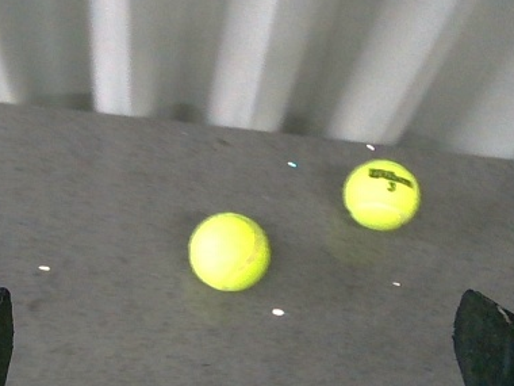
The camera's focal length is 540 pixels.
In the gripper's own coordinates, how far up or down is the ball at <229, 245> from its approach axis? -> down 0.178 metres
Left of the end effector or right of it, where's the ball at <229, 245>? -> right
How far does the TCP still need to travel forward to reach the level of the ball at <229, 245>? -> 0.277 metres
